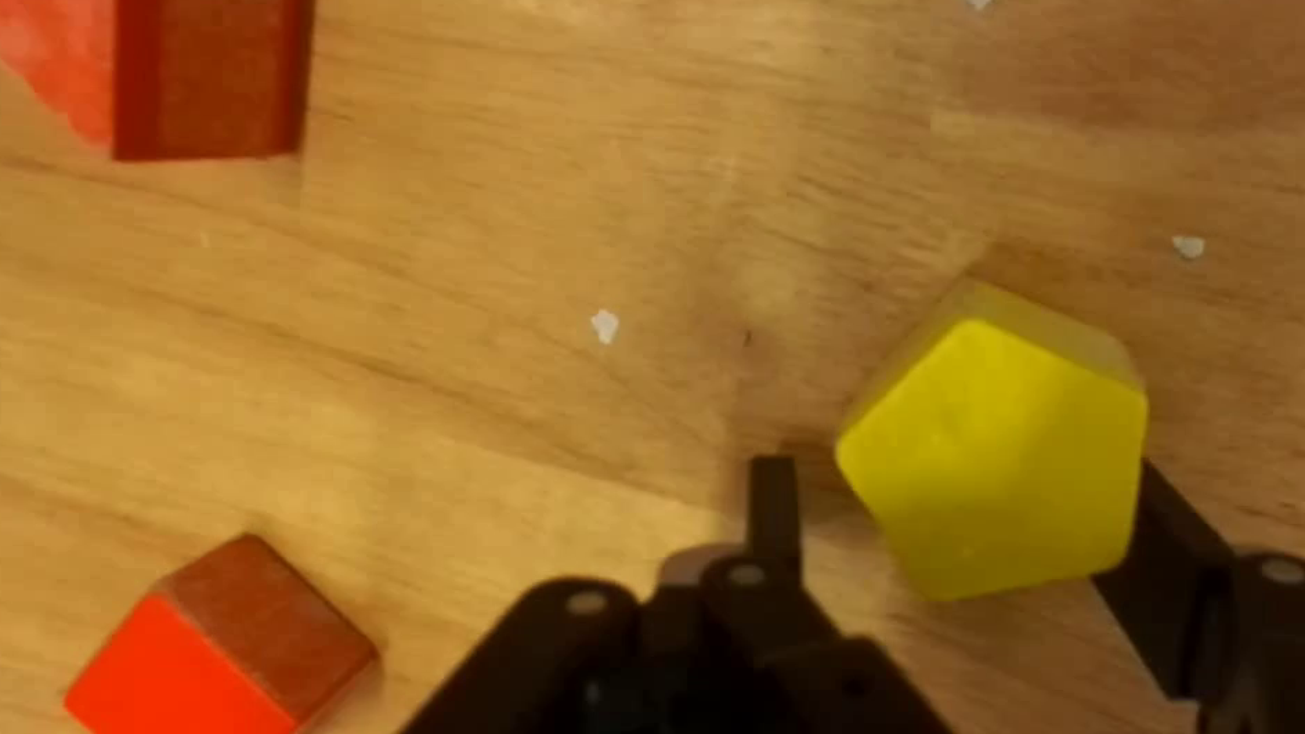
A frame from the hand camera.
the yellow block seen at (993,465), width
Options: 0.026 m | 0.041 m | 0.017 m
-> 0.041 m
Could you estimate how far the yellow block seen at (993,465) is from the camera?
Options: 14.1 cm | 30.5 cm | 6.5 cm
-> 14.1 cm
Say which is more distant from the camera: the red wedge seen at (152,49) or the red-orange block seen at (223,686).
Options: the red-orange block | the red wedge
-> the red-orange block
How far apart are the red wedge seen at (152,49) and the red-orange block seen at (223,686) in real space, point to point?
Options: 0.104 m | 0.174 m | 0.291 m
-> 0.104 m
